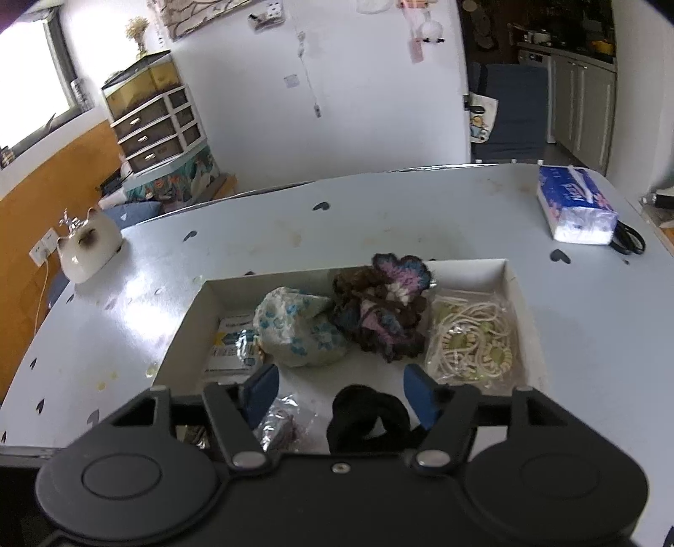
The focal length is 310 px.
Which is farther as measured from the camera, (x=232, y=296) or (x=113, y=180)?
(x=113, y=180)

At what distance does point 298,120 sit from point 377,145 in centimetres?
35.7

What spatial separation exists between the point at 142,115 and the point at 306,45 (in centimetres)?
73.4

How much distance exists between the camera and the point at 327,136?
122.9 cm

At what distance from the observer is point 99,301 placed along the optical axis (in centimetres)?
46.9

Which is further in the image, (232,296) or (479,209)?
(479,209)

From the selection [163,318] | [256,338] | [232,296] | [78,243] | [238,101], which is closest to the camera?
[256,338]

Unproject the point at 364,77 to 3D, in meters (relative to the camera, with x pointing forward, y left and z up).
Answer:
(1.022, -0.077, 0.845)

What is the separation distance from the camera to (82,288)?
0.53 m

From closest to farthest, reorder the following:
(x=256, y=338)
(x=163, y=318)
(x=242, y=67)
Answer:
(x=256, y=338)
(x=163, y=318)
(x=242, y=67)

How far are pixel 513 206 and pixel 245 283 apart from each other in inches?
14.65

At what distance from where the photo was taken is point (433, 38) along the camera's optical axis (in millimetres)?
823

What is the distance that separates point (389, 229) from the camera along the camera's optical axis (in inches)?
16.10

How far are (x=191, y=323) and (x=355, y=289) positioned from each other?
0.18 meters

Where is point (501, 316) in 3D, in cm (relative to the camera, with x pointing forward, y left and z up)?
(24.1, -13.3, -2.1)

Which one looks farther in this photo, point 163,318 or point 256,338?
point 163,318

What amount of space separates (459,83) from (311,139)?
675mm

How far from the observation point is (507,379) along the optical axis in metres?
0.21

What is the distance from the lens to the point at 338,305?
0.28 metres

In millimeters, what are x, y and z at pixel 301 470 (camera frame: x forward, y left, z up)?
(53, 8, -35)

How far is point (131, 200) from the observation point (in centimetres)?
113.6

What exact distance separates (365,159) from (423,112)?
1.108 ft

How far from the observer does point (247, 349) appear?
30.0 cm
